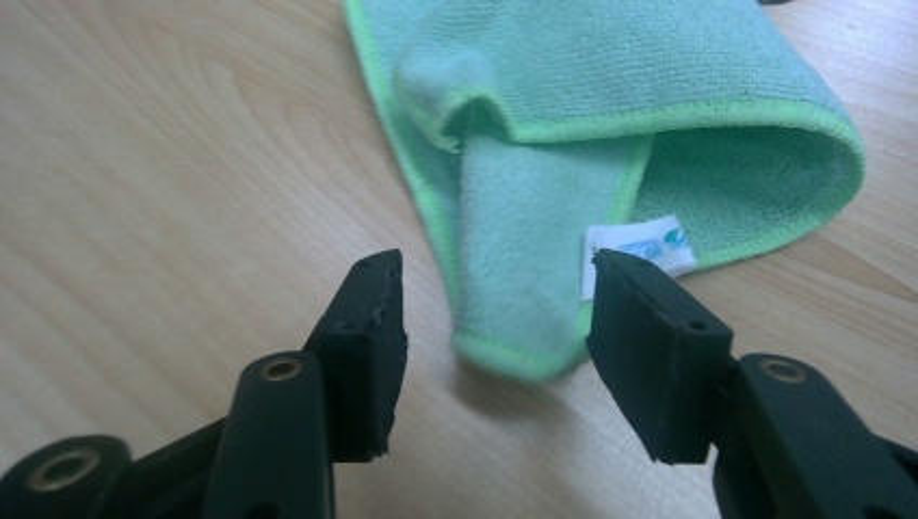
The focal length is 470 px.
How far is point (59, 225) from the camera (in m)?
0.168
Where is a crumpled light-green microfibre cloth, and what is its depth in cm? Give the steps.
Pixel: (605, 98)
Edge pixels: (416, 199), (810, 69)
Apparent size = √((810 - 416)² + (199 - 69)²) = 415 px
True size ≈ 12.3 cm
Depth = focal length · true size / apparent size = 470 · 12.3 / 415 = 13.9 cm
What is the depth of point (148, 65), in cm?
20.2
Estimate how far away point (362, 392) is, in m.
0.074
